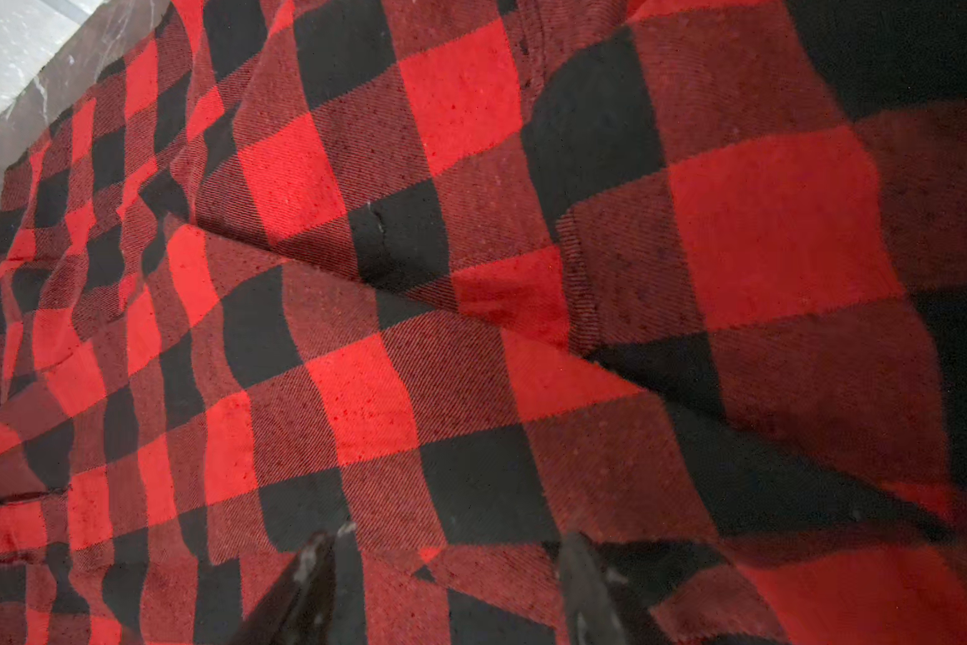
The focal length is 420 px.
[request] Relative to the gripper's current aim, how far over and up or down is the plaid shirt at 505,240? Roughly is fine. Reply in plain English.
[reply] 22mm right and 44mm up should do it.
[request] From this vantage point, how far off is the plaid shirt at 505,240? Roughly is fine. Reply in plain English.
[reply] Close to 138mm.
